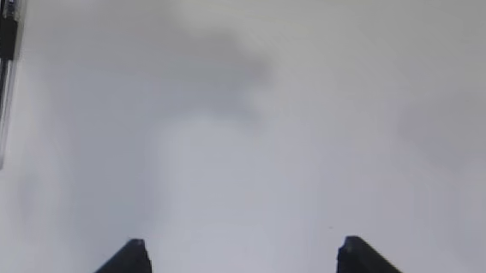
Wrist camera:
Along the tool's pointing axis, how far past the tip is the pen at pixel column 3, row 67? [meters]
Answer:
0.220 m.
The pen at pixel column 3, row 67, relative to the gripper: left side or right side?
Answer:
Left, as far as I can tell.
